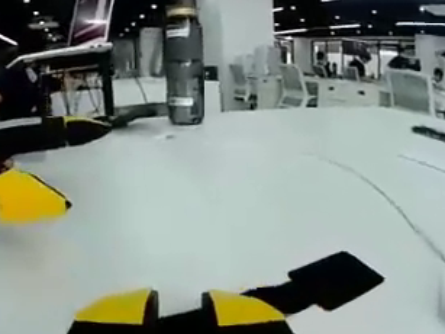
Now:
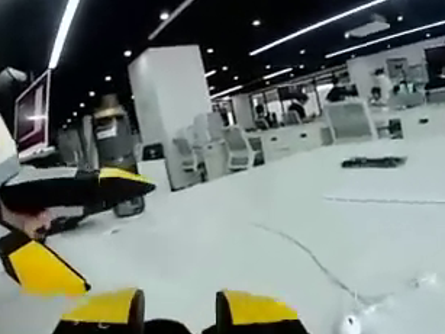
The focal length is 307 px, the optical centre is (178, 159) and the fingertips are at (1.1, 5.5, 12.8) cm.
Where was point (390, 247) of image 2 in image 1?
out of view
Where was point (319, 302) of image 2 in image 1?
[414, 267]
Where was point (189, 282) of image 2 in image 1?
[251, 209]
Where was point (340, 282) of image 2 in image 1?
[435, 247]
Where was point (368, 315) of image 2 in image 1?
out of view
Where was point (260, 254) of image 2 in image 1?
[334, 195]
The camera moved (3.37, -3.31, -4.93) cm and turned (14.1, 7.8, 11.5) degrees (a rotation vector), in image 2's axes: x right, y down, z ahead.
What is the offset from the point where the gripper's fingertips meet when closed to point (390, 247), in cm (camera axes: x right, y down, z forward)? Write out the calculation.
Match in image 1: out of view, so can't triangulate
Estimated depth ≈ 21.9 cm
Right of the camera ≈ 19.0 cm
Down from the camera ≈ 7.9 cm
From the fingertips = (right, down, depth) - fingertips = (19.0, 7.9, 21.9) - (1.1, 5.5, 12.8) = (17.9, 2.4, 9.1) cm
Between the fingers? no
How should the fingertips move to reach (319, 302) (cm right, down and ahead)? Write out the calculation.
Match in image 1: (414, 267)
Lens distortion: too large to triangulate
Estimated depth ≈ 18.1 cm
Right of the camera ≈ 9.8 cm
Down from the camera ≈ 10.0 cm
From the fingertips = (right, down, depth) - fingertips = (9.8, 10.0, 18.1) - (1.1, 5.5, 12.8) = (8.7, 4.5, 5.3) cm
Between the fingers? no
